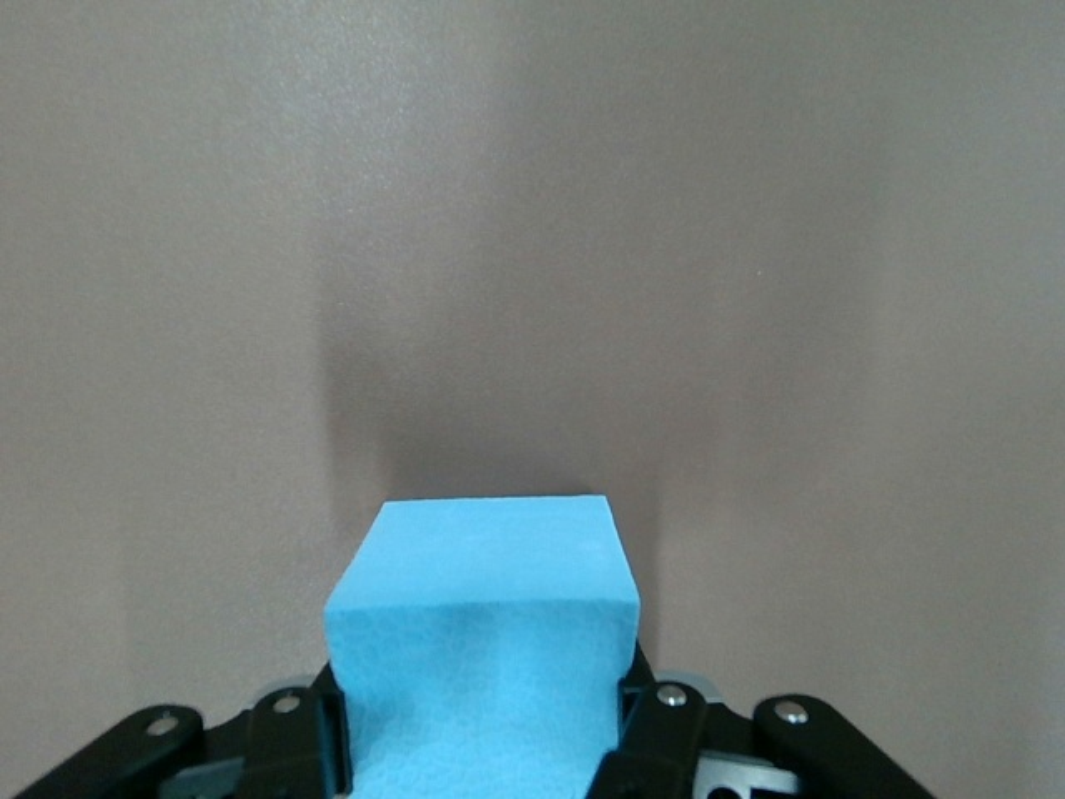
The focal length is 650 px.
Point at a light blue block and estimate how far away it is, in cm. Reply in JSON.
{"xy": [483, 616], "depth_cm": 11.9}
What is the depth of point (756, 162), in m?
0.166
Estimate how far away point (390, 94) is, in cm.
15.8
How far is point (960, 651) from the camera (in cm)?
19.2
